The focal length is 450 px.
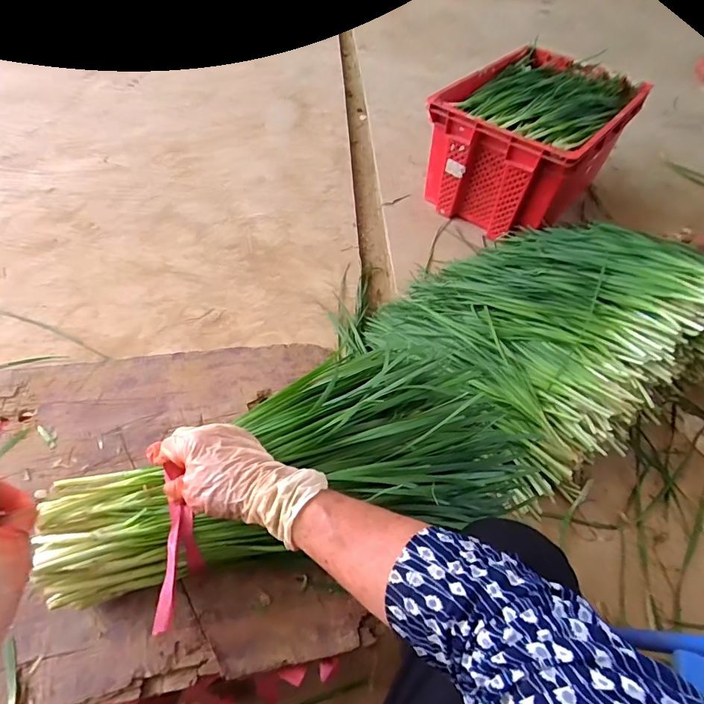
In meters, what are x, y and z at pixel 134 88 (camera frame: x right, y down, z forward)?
(-0.870, -1.055, 1.783)

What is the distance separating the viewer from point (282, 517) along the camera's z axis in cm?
36.3

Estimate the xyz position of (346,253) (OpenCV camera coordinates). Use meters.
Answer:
(-0.016, -0.285, 1.285)

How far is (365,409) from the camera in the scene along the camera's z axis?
0.503 meters

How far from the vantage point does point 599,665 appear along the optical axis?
0.726ft

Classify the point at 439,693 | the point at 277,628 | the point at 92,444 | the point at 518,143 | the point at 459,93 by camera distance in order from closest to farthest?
the point at 439,693 < the point at 277,628 < the point at 92,444 < the point at 518,143 < the point at 459,93

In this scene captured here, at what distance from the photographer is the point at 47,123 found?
5.145 feet

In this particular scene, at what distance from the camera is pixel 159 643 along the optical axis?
1.429 ft

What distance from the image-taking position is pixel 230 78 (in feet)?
6.406

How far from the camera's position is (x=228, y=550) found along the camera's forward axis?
430 mm

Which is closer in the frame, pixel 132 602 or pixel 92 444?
pixel 132 602

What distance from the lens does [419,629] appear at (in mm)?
295

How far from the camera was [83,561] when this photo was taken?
1.277 feet

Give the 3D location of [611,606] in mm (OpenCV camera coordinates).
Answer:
(436, 428, 749)

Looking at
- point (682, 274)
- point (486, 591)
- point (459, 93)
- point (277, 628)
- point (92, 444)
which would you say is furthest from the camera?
point (459, 93)

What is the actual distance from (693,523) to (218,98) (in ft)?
6.712

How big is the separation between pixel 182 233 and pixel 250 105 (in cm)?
83.7

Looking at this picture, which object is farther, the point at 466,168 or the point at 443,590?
the point at 466,168

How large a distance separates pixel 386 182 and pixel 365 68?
102.8 centimetres

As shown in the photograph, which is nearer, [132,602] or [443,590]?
[443,590]

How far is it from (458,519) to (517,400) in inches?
15.08

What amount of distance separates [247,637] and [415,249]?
1.099 meters

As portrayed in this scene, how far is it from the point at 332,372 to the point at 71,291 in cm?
87.7
